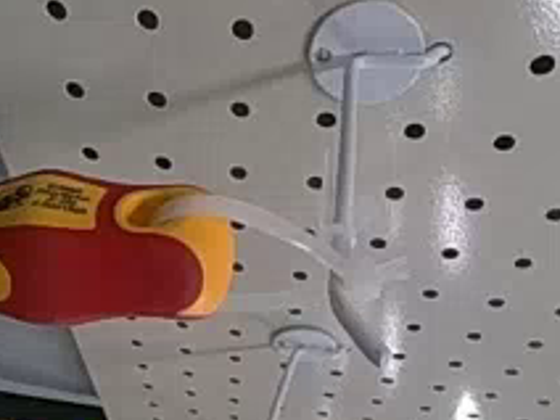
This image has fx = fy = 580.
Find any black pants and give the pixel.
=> not found
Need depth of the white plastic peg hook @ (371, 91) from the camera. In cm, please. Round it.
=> 18 centimeters
